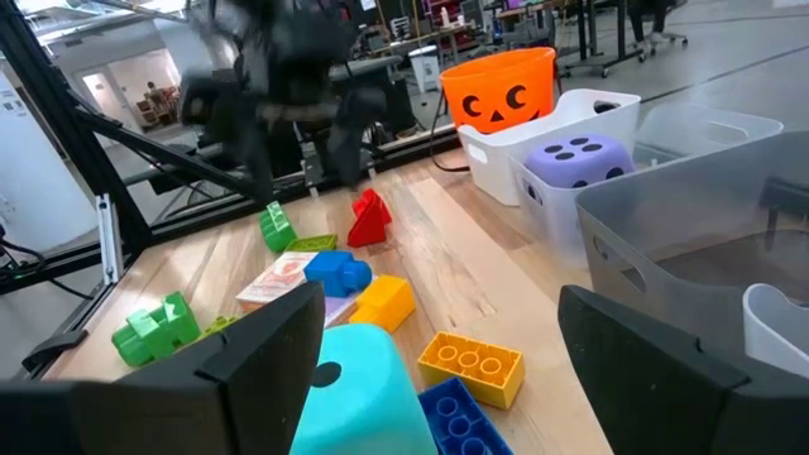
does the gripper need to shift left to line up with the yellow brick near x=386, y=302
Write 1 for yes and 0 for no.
1
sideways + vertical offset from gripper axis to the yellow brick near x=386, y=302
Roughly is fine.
Go 0.03 meters to the left and 0.12 meters down.
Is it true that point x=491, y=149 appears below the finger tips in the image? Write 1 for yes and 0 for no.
0.
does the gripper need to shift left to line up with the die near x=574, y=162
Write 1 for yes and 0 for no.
0
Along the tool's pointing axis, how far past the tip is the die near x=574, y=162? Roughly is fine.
0.27 meters in the pointing direction.
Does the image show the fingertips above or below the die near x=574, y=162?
In the image, the fingertips are below the die near x=574, y=162.
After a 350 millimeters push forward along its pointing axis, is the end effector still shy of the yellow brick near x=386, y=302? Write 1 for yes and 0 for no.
0
